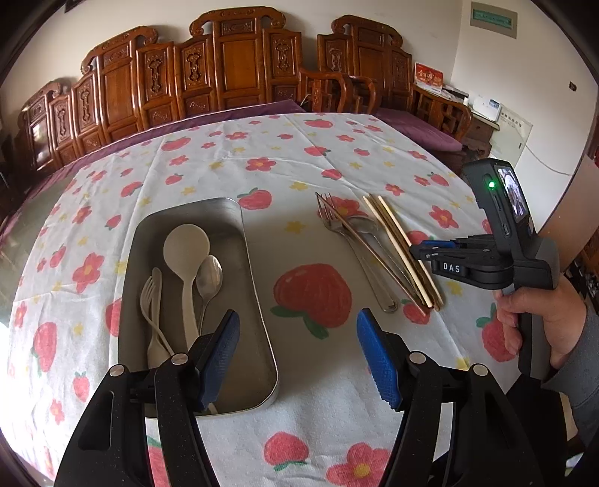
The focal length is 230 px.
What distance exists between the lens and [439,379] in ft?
0.200

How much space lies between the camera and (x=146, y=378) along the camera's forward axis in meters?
0.066

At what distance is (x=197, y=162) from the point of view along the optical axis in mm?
399

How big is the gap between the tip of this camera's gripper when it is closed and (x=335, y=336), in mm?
88

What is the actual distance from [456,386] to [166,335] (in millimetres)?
229

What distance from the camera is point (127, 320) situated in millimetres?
148

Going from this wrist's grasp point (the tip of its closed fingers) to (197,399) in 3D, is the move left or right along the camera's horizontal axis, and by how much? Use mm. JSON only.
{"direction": "left", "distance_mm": 35}

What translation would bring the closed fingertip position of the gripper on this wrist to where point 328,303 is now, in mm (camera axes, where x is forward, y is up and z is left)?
(93, -13, -30)

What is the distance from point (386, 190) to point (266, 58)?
44.68 inches

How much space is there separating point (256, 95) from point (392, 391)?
4.414ft

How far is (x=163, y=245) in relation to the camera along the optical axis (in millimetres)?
242

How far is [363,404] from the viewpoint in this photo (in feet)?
0.527

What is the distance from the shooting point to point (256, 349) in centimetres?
19.1

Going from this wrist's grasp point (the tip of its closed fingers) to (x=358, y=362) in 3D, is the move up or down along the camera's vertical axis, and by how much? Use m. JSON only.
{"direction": "down", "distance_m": 0.061}

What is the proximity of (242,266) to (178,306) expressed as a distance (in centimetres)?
8.3

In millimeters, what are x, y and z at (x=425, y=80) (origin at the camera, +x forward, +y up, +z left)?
(1123, 1268, -923)

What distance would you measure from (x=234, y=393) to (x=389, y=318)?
16.2 centimetres

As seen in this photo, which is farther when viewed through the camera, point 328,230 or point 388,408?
point 328,230

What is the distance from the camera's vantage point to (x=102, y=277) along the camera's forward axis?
221 mm

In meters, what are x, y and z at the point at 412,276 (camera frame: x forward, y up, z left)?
(0.245, -0.025, -0.132)

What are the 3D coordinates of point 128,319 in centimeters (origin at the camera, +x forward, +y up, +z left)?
(15.1, -5.5, 14.5)

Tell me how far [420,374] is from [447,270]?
5.73 inches

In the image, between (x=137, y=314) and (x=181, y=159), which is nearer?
(x=137, y=314)

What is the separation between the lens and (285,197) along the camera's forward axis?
12.89 inches

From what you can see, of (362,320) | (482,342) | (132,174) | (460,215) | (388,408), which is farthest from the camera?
(132,174)

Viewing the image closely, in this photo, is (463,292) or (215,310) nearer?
(215,310)

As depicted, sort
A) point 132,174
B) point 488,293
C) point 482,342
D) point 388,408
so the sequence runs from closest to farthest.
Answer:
point 388,408, point 482,342, point 488,293, point 132,174
